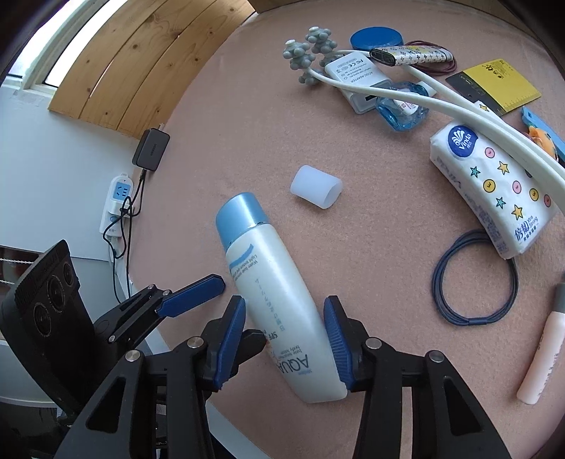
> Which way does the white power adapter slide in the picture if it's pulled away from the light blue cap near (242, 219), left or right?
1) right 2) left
1) right
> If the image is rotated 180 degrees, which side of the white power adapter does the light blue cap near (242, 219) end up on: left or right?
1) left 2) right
2) right
